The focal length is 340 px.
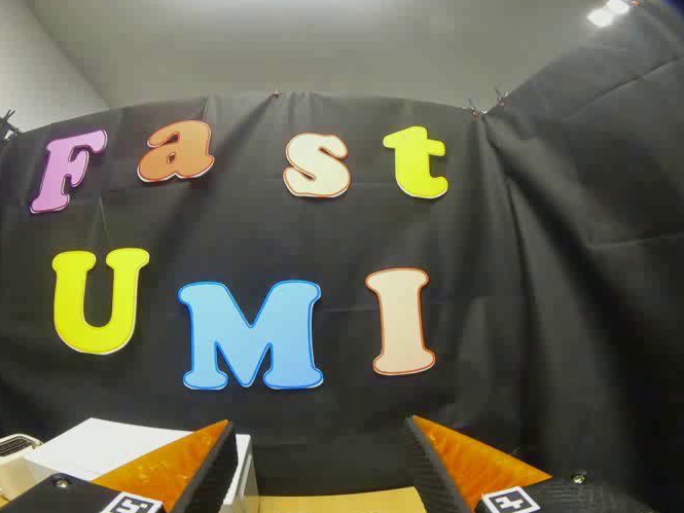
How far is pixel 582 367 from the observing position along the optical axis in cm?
57.3

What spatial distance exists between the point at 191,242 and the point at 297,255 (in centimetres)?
27.0

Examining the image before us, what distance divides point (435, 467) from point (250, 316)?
70.9 cm

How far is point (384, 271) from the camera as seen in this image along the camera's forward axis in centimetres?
84.0

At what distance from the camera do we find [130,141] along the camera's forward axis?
77.5cm

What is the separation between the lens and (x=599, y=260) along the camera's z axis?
58.4 centimetres

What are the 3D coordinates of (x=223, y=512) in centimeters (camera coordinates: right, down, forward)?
(-16.7, 42.4, 31.8)

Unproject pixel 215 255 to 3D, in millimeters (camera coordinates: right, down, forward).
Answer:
(-308, -7, 764)

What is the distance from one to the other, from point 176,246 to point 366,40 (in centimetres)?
174.8

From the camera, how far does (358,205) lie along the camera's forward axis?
2.864 feet

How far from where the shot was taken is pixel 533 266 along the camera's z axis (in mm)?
751

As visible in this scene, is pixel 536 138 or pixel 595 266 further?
pixel 536 138

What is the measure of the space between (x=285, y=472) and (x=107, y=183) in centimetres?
101.5

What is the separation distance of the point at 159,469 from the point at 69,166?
1.064 meters

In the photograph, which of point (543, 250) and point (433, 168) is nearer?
point (543, 250)

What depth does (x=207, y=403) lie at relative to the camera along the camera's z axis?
675 mm

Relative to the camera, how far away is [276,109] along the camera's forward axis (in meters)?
0.898

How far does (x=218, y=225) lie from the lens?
2.560 ft

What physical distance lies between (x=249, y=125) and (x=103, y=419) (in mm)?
1013

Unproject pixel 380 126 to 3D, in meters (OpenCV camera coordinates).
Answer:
(0.123, -0.457, 0.949)

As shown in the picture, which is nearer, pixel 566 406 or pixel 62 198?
pixel 566 406
